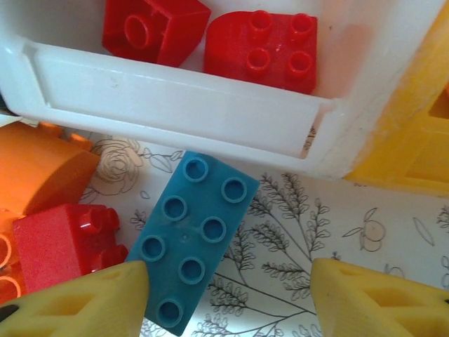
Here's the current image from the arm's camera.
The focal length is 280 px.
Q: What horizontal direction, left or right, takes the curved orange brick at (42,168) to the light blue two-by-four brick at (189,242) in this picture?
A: Right.
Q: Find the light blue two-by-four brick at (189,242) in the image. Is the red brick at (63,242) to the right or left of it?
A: Left.
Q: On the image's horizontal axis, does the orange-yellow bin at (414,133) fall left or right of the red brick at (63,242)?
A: Right.
